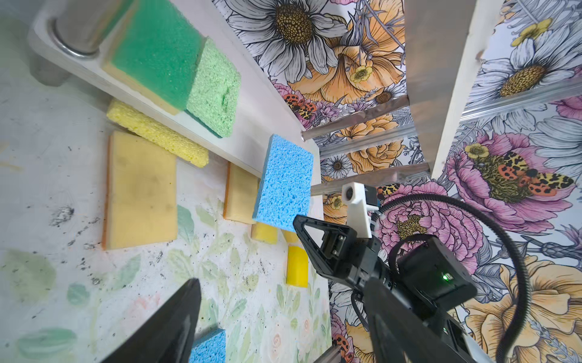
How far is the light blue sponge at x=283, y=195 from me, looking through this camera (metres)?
0.277
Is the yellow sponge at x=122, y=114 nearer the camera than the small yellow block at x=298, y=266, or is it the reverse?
yellow sponge
